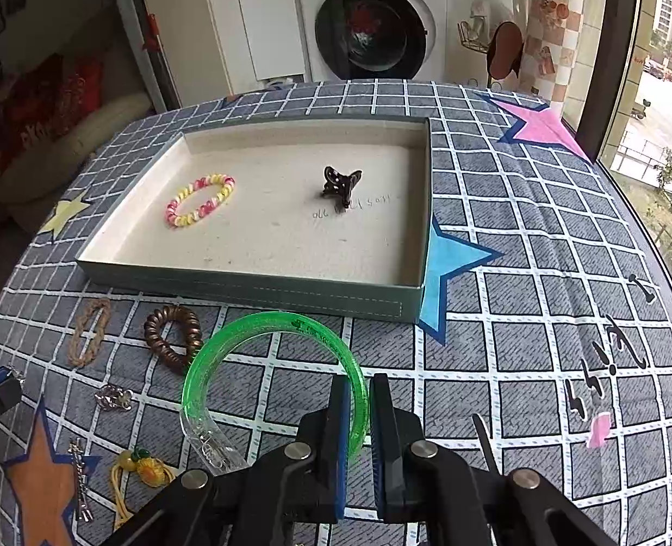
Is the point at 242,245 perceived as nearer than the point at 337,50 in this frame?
Yes

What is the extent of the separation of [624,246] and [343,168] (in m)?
0.267

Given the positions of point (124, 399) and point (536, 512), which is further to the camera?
point (124, 399)

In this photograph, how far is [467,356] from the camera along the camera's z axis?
175 mm

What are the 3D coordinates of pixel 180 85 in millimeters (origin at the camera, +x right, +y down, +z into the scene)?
(-591, -716, 1024)

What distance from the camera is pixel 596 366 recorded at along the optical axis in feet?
0.506

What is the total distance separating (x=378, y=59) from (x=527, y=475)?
1387 mm

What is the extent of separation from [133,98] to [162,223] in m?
1.230

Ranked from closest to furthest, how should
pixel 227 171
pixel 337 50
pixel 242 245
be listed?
pixel 242 245 < pixel 227 171 < pixel 337 50

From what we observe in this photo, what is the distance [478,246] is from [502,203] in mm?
60

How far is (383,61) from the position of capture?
3.641 feet

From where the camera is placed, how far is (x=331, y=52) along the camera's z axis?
1.177 m

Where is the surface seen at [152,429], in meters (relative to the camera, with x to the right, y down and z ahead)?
(-0.115, 0.093, 0.168)

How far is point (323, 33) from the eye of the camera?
1115mm

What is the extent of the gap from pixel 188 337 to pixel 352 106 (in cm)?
35.1

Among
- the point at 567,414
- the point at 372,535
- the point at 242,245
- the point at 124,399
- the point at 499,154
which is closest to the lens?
the point at 372,535

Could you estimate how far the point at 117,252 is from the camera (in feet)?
0.909

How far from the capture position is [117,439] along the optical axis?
164mm

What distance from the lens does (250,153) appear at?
1.121 ft

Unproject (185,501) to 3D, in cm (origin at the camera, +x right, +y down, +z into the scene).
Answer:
(-3.2, 4.6, 5.2)

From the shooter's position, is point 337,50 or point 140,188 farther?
point 337,50

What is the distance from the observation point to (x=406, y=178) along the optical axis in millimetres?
280

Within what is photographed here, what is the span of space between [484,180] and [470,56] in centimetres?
121.6
